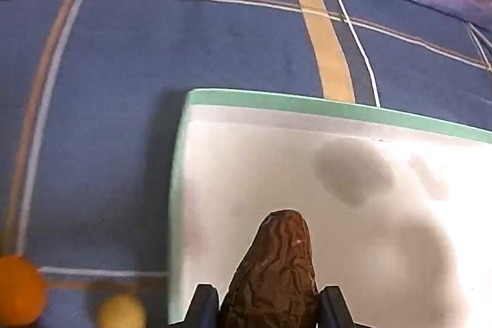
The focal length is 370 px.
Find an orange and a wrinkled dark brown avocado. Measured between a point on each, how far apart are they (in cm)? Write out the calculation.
Orange: pixel (11, 285), depth: about 13.9 cm
Wrinkled dark brown avocado: pixel (269, 309), depth: about 11.0 cm
Difference in the image plane: about 12.1 cm
Depth difference = 13.9 - 11.0 = 2.9 cm
Distance = sqrt(difference in the image plane^2 + depth difference^2) = sqrt(12.1^2 + 2.9^2) = 12.4 cm
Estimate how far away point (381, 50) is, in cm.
29.6
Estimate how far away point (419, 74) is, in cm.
30.1
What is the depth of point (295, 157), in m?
0.231
